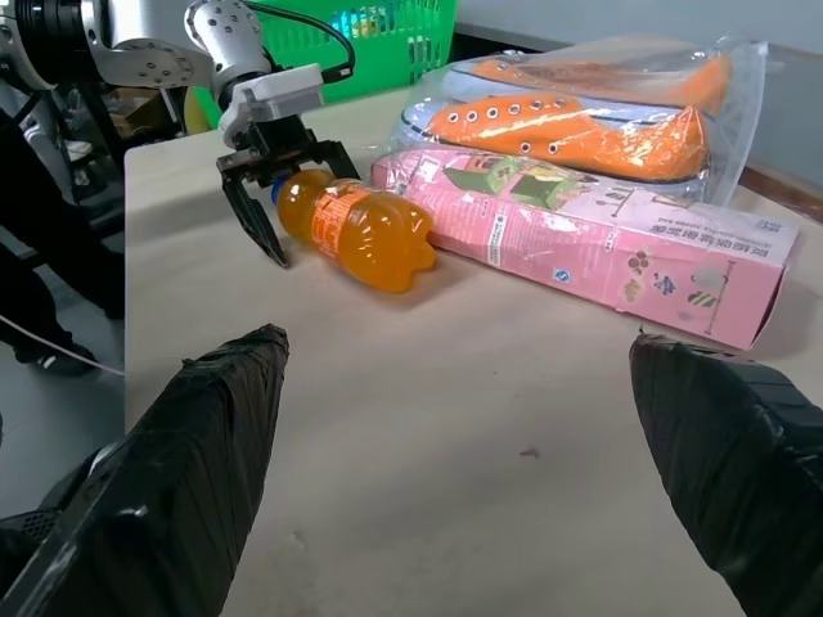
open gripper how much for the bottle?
Roughly 0.051 meters.
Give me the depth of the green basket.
Somewhere near 0.661 meters.
